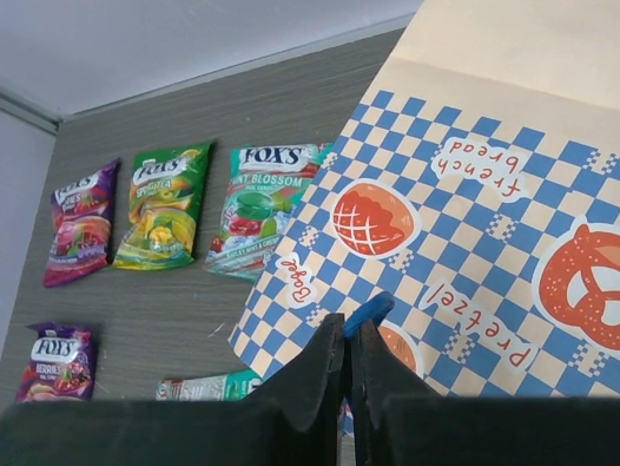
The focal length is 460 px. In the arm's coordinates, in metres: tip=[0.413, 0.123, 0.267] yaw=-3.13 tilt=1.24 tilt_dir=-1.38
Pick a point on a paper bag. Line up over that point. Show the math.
Paper bag: at (527, 178)
Where the gripper would land: (421, 354)
Offset right in the image ≈ 0.054 m
Offset up in the image ≈ 0.080 m
Image right, in the arm's axes = (cos(yaw), sin(yaw)) = (cos(-3.13), sin(-3.13)) = (-1.000, -0.012)
Image up, in the arm's axes = (-sin(yaw), cos(yaw)) = (0.012, -1.000)
Move = offset right × image right + offset up × image up = 0.054 × (-1.000, -0.012) + 0.080 × (0.012, -1.000) = (-0.053, -0.081) m
Target = tip + move = (0.413, 0.123) + (-0.053, -0.081) = (0.360, 0.042) m
Length of the move = √((-0.053)² + (-0.081)²) = 0.097 m
Already lined up (within 0.02 m)? 0.097 ≥ 0.02, so no
